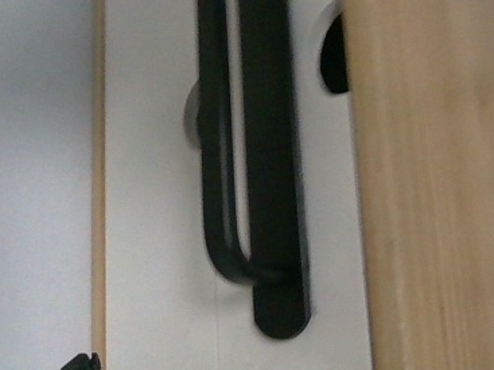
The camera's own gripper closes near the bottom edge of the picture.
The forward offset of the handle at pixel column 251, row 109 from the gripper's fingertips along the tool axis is 13 centimeters.
